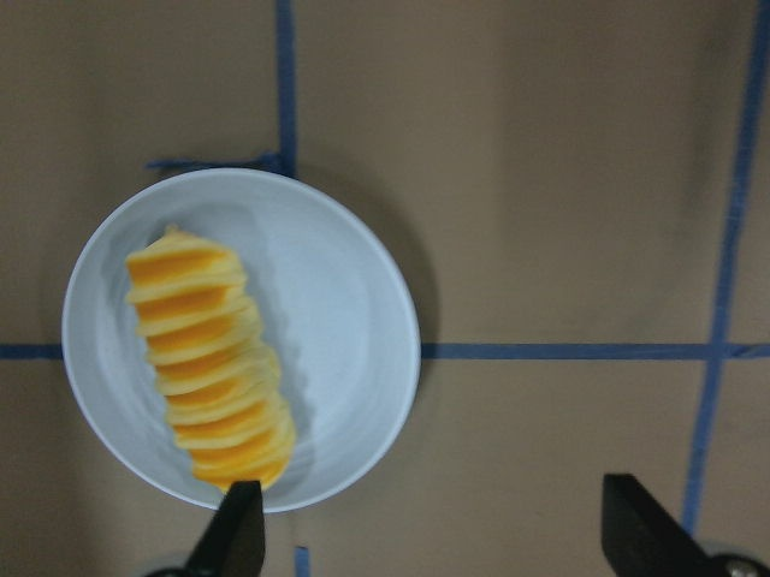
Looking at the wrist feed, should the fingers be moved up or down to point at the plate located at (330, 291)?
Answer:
Up
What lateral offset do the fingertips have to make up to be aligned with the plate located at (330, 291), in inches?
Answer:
1.8in to the left
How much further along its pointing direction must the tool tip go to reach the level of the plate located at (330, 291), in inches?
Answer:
6.7in
